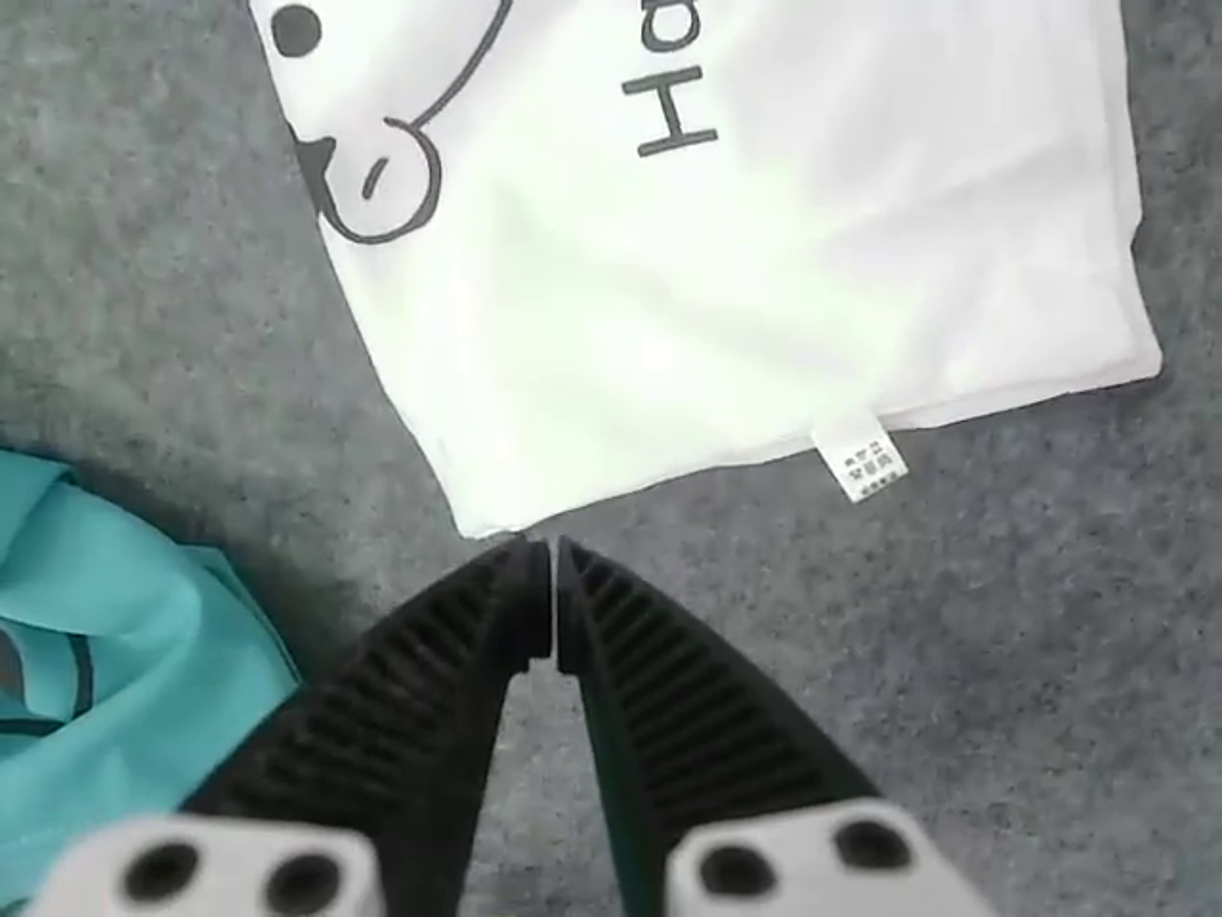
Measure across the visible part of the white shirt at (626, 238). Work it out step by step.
True span ≈ 17.3 cm
Edges: (336, 273), (1136, 178)
Span in the image = √((1136 - 336)² + (273 - 178)²) = 806 px
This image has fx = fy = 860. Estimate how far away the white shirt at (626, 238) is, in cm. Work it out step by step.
Depth = focal length · true span / span in the image = 860 · 17.3 / 806 = 18.5 cm
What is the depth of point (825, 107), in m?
0.18
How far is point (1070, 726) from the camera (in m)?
0.24
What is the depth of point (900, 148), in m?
0.18
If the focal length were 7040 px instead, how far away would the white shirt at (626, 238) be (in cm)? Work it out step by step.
Depth = focal length · true span / span in the image = 7040 · 17.3 / 806 = 151.1 cm
